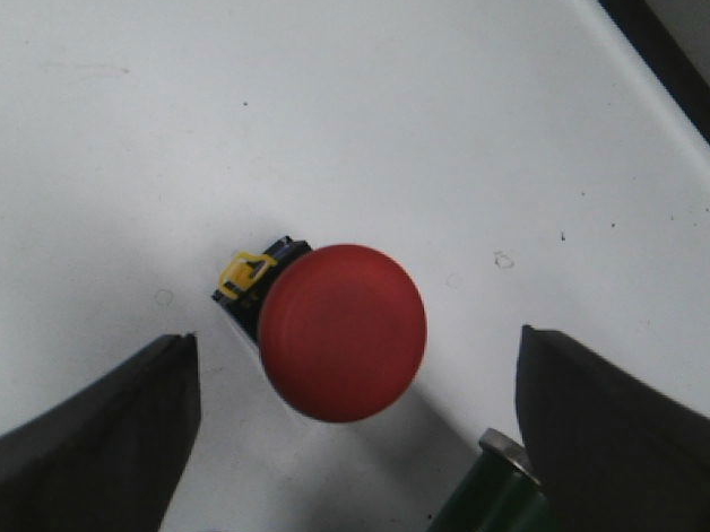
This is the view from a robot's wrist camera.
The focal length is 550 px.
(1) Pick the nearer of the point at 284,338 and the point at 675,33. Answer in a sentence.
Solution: The closer one is the point at 284,338.
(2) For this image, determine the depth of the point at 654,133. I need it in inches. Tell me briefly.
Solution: Roughly 9.9in from the viewpoint.
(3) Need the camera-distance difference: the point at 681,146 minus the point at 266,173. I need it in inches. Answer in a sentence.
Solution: I'd say 2.4in.
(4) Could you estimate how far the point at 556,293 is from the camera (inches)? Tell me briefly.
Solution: Roughly 9.1in from the viewpoint.
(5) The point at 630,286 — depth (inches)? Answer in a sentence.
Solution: I'd estimate 9.6in.
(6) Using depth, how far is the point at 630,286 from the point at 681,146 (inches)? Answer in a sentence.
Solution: I get 2.9in.
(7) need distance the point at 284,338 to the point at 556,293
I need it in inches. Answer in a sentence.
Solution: I get 6.0in.
